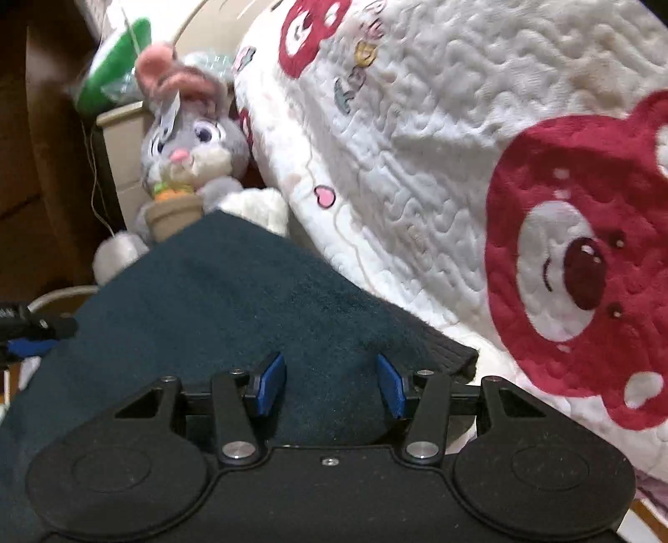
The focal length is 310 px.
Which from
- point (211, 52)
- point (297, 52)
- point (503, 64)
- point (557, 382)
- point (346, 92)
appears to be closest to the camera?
point (503, 64)

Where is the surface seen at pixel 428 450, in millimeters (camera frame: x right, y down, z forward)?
(20, 33, 57)

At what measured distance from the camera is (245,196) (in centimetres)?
42.2

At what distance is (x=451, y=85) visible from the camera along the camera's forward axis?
21.5 cm

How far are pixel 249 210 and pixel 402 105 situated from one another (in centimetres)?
24.7

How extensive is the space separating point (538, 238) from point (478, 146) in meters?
0.090

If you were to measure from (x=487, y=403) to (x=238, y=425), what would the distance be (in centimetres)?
6.5

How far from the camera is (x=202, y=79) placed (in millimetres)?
399

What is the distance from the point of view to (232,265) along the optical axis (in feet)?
0.605

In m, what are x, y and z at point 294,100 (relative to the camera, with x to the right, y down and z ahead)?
(-0.056, -0.303, 0.428)

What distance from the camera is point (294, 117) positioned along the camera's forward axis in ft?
1.451

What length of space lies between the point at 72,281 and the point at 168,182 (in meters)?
0.215

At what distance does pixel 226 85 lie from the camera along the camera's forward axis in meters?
0.460

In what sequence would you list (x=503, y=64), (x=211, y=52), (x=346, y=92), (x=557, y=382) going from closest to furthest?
(x=503, y=64), (x=557, y=382), (x=346, y=92), (x=211, y=52)

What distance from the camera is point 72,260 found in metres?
0.357

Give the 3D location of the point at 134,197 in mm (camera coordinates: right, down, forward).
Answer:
(-406, -195, 538)

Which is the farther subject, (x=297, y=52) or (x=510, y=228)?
(x=297, y=52)

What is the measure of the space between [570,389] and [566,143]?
0.652ft

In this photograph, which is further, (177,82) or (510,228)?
(177,82)

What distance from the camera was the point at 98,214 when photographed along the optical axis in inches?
19.79

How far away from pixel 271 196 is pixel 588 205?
0.391 meters

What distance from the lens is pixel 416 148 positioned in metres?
0.281

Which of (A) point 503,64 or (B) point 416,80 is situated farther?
(B) point 416,80
